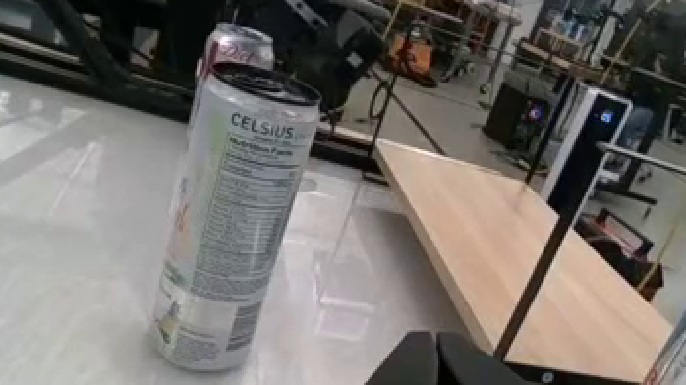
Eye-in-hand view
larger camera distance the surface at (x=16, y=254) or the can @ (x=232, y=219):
The surface at (x=16, y=254)
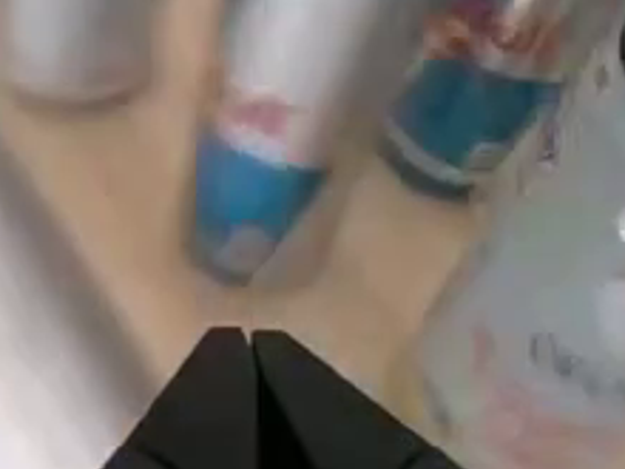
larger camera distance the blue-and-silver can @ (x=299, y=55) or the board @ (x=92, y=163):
The board
